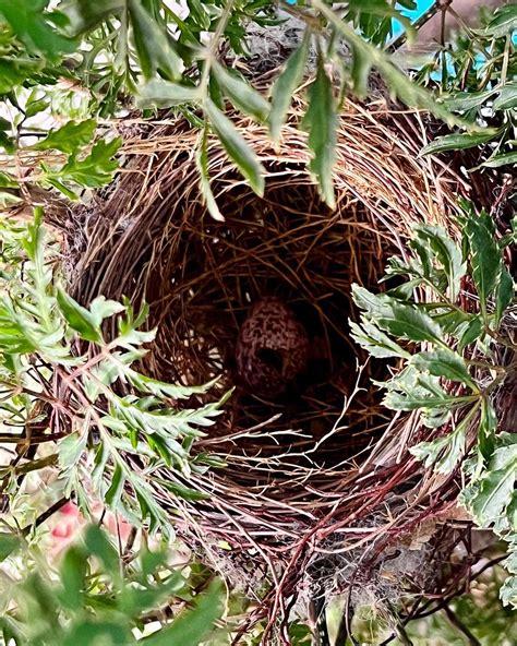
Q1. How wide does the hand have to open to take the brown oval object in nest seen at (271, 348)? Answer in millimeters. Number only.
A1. 17

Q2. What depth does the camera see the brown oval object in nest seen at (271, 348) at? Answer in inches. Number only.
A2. 11.2

